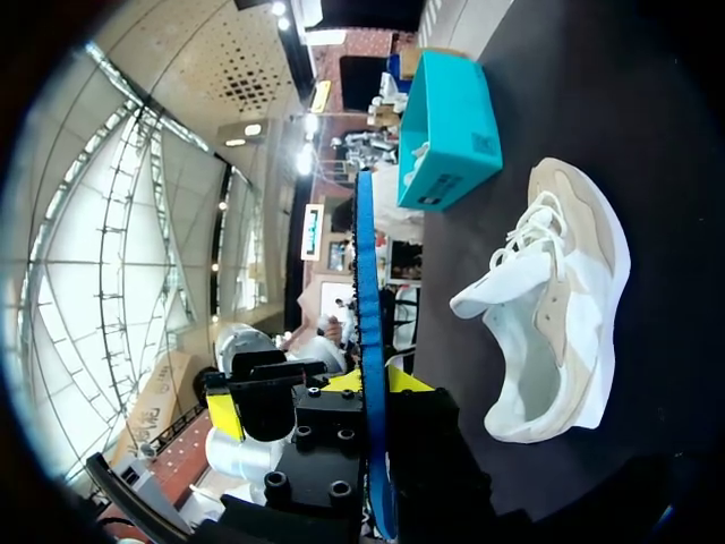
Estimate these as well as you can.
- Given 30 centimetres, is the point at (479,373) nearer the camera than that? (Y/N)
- N
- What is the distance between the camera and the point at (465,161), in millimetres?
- It's roughly 358 millimetres from the lens.
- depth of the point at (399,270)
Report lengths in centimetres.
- 282.4 centimetres from the camera.
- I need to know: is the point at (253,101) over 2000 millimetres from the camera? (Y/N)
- Y
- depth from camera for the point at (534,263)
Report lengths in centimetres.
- It's 15.0 centimetres away.
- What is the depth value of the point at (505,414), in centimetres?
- 16.9 centimetres or so.
